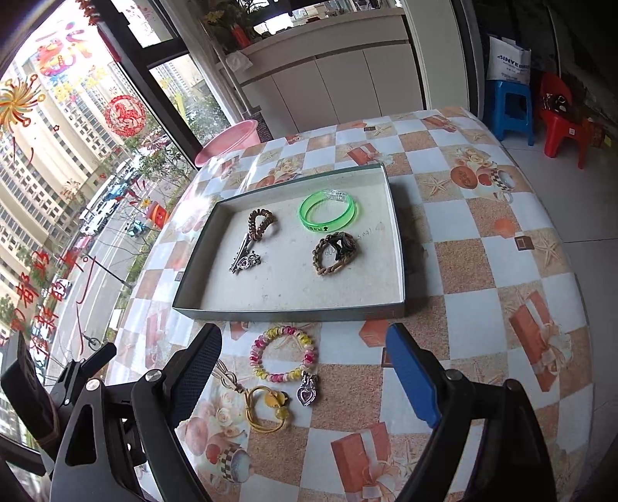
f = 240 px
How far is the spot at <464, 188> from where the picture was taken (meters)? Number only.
0.261
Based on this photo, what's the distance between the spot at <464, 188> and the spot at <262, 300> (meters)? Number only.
0.312
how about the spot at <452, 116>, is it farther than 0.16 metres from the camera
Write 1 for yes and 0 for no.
1
